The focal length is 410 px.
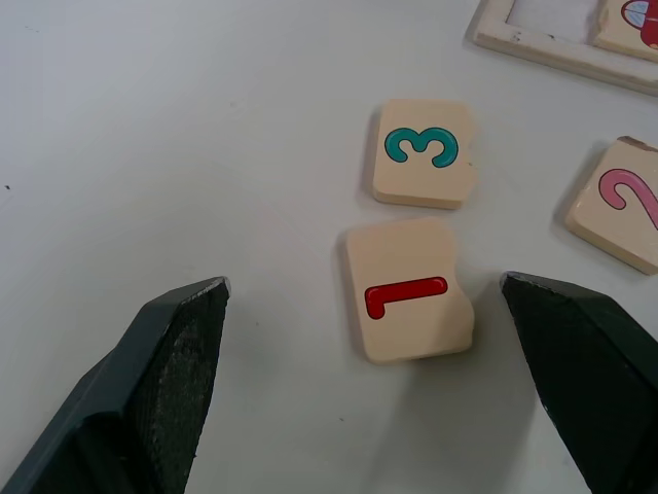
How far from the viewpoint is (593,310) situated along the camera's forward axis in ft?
0.230

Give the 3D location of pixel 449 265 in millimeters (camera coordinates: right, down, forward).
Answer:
(31, 4, 103)

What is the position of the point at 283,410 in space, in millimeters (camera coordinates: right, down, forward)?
(-11, 38, 93)

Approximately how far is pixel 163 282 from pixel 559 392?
0.095 m

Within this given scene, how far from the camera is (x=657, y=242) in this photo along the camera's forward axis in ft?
0.341

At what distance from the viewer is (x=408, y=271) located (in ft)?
0.338

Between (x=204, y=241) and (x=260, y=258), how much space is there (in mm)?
17

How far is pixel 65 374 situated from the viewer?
9.8cm

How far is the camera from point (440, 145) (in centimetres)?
11.6

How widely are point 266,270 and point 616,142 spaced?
10.8cm

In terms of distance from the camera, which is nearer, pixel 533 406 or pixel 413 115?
pixel 533 406

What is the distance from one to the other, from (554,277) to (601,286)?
0.039ft

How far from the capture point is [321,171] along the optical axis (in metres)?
0.119

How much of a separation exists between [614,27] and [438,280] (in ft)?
0.357

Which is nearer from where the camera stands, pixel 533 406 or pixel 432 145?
pixel 533 406

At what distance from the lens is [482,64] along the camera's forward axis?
132mm

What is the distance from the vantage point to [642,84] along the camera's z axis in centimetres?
12.5

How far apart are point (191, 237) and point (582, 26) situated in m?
0.144

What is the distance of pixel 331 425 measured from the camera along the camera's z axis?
0.092m

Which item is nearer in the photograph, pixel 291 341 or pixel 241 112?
pixel 291 341

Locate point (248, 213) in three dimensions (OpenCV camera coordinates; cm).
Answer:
(-2.3, -1.0, 11.4)
